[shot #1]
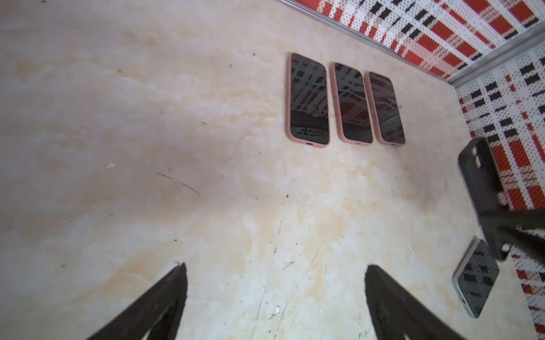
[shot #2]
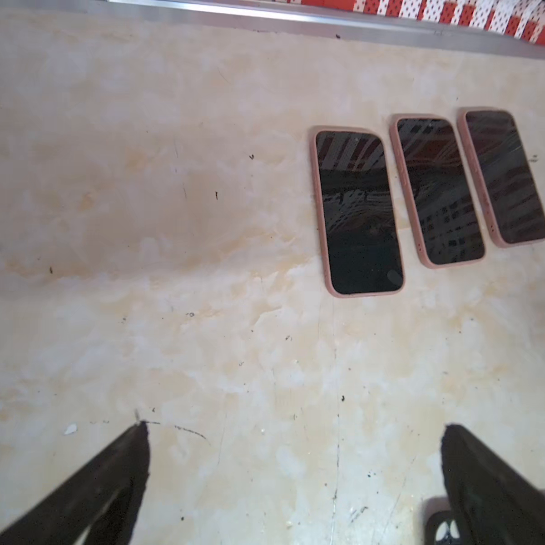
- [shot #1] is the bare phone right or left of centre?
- Right.
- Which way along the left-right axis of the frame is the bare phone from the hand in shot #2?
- Right.
